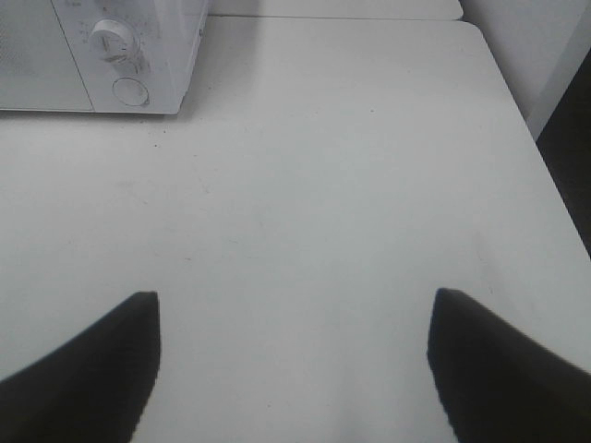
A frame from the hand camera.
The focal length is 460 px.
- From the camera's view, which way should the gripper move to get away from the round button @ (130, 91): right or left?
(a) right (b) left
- (a) right
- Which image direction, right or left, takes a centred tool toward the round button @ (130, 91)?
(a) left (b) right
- (a) left
